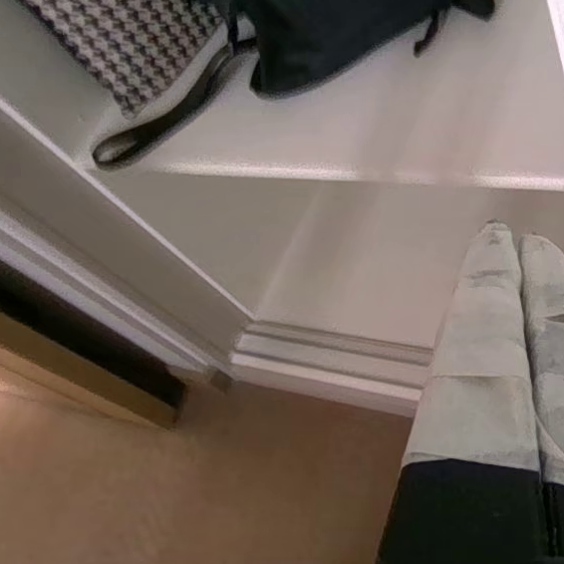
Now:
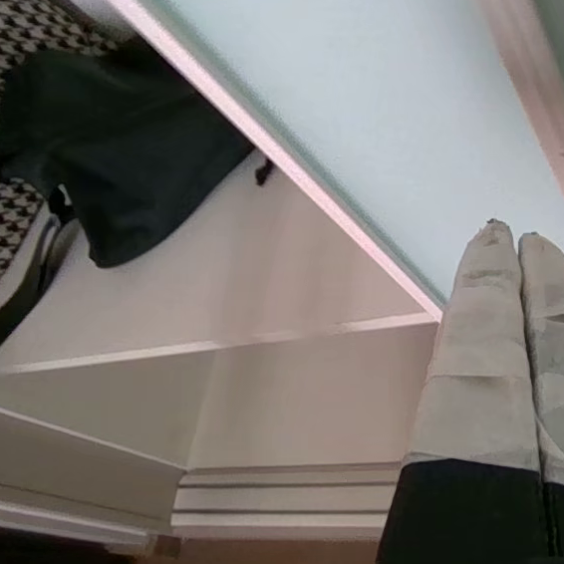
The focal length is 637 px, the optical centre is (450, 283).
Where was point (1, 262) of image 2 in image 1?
[167, 79]
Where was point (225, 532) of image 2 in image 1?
[278, 380]
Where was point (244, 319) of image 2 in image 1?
[384, 157]
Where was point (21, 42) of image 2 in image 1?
out of view
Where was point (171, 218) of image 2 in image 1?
[332, 67]
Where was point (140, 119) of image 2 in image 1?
out of view
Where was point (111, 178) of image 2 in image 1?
[290, 20]
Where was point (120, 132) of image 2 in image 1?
out of view
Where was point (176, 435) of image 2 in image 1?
[254, 286]
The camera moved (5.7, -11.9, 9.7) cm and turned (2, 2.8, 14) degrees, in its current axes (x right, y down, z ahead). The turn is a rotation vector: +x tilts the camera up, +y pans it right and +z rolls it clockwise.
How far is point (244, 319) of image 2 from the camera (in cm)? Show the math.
In image 1: (384, 157)
Lens distortion: small
Corrected for the turn = (384, 157) rotated by (-2, -2.8, -14) degrees = (327, 202)
Parallax in y = 202 - 319 = -117 px
Pixels from centre = 202 - 283 = -81 px
Depth = (focal length × move down - pixels from centre × move ahead) / parallax = (637 × (-11.9) - (-81) × 9.7) / (-117) = (-7580.3 - (-785.7)) / (-117) = -6794.6 / (-117) = 58.1 cm
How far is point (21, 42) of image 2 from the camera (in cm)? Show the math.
In image 1: out of view, so can't triangulate
Estimated depth ≈ 75.9 cm
